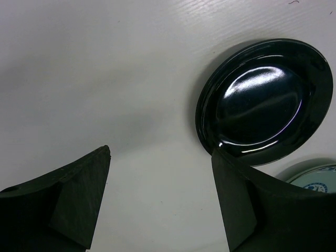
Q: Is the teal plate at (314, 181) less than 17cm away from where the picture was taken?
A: No
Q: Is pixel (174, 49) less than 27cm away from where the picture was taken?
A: Yes
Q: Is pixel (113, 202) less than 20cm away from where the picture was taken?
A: No
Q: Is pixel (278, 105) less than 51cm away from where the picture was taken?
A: Yes
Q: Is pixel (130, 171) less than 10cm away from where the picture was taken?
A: No
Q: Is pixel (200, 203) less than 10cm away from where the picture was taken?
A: No
